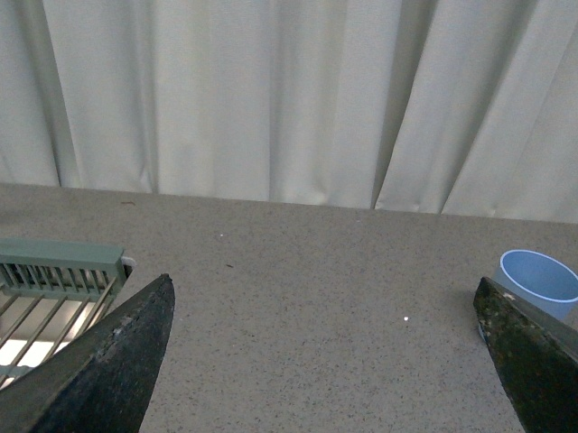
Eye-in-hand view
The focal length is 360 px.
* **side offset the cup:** 27.8 cm to the right.
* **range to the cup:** 42.4 cm.
